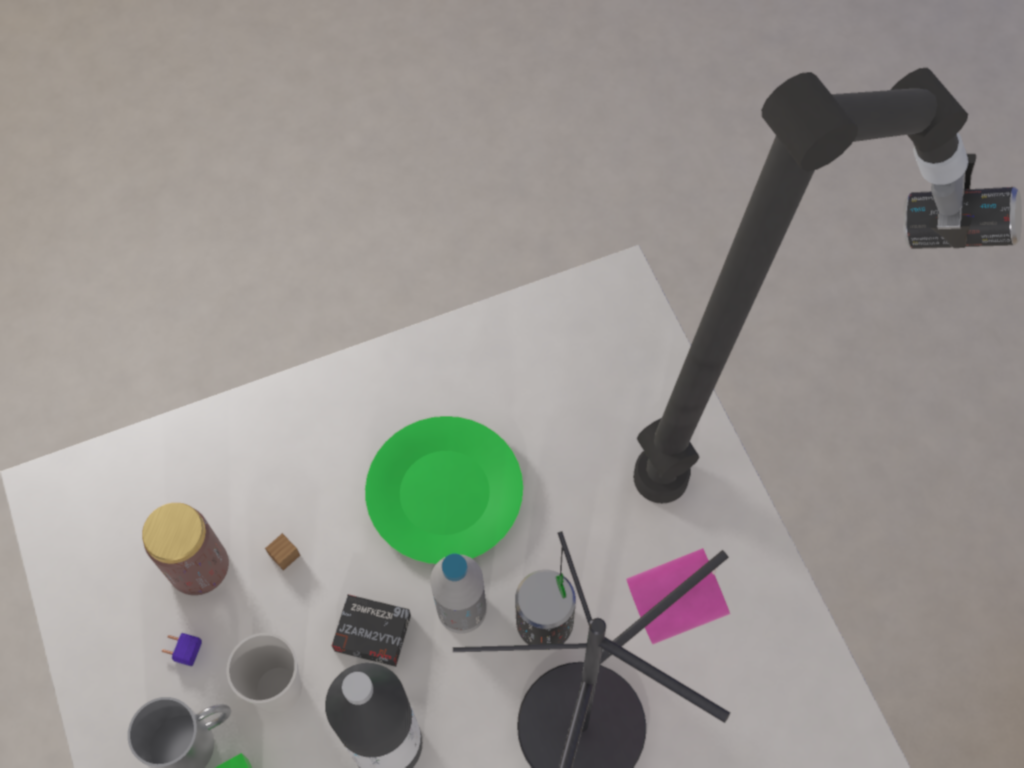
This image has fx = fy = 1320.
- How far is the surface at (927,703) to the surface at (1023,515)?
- 0.44 meters
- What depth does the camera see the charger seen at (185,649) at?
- 1.66 meters
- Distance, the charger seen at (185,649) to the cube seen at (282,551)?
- 0.17 meters
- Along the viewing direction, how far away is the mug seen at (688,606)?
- 1.41 meters
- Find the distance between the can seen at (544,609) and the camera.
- 1.59 meters
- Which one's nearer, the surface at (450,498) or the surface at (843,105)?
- The surface at (843,105)
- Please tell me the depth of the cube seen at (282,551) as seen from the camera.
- 1.71 meters
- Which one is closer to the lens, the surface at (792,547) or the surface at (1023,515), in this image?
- The surface at (792,547)
